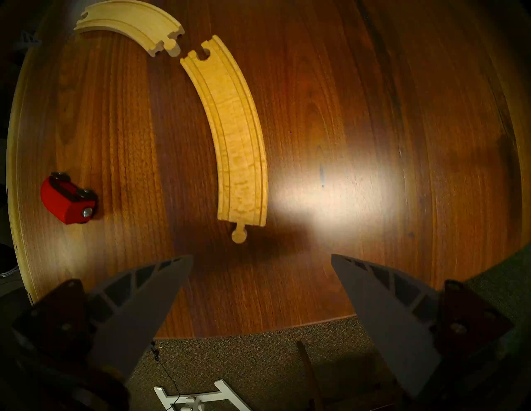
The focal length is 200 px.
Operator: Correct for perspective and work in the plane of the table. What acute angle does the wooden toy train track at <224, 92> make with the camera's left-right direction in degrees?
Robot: Around 76°.
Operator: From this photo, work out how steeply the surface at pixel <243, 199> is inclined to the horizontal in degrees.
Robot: Around 1°.
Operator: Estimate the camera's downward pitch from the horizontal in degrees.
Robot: Around 86°.
